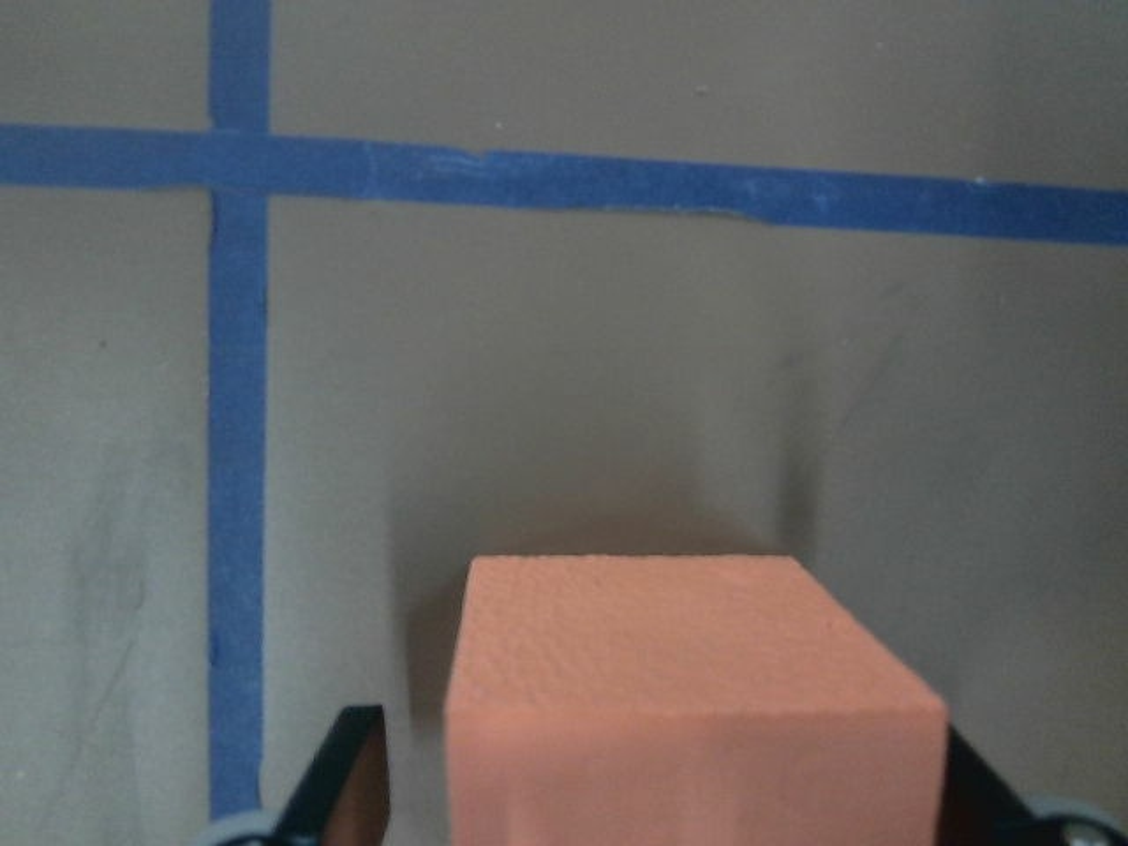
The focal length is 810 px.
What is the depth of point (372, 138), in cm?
13.9
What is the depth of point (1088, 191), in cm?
14.7
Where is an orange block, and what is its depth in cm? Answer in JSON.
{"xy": [682, 700], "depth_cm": 10.0}
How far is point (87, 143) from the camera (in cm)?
13.6
